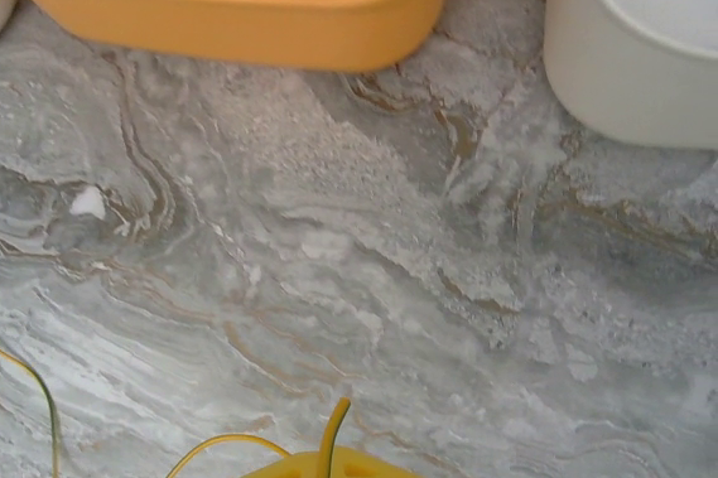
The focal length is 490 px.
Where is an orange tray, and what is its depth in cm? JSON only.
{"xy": [253, 27], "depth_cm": 21.1}
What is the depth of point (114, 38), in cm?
26.1
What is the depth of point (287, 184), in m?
0.25
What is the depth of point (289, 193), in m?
0.25
